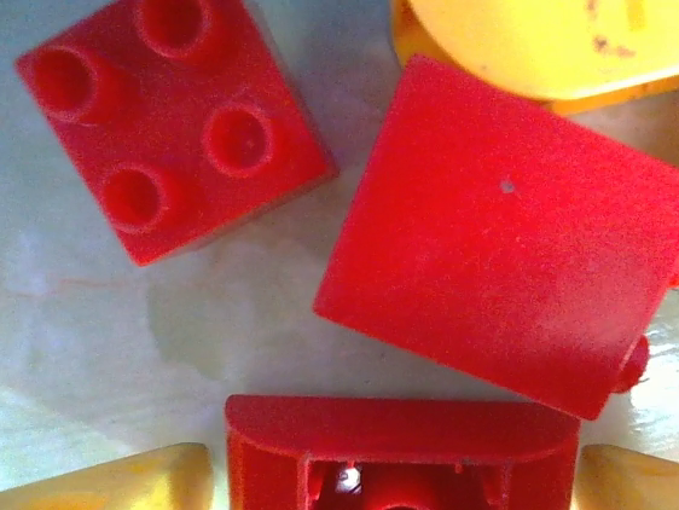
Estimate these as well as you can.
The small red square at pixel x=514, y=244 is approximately 0.038m in width.
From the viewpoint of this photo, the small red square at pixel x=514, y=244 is 0.055m away.
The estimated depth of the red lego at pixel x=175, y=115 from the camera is 0.062m.
